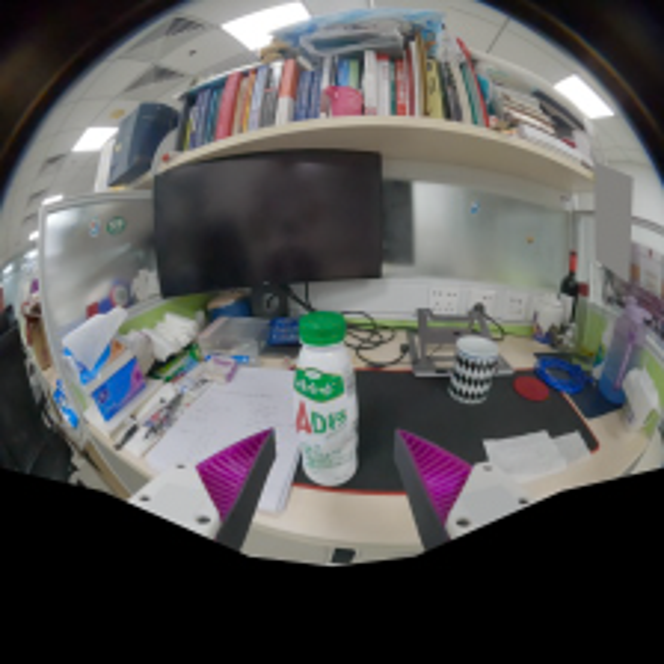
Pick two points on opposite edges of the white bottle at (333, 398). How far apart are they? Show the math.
True span ≈ 5.2 cm
Edges: (297, 398), (357, 398)
Span in pixels = 357 - 297 = 60 px
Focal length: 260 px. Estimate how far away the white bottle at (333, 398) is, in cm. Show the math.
Depth = focal length · true span / span in pixels = 260 · 5.2 / 60 = 22.5 cm
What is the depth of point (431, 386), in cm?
44.4
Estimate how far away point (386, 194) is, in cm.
60.8
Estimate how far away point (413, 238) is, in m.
0.640
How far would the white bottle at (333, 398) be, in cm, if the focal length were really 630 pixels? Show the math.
Depth = focal length · true span / span in pixels = 630 · 5.2 / 60 = 54.6 cm
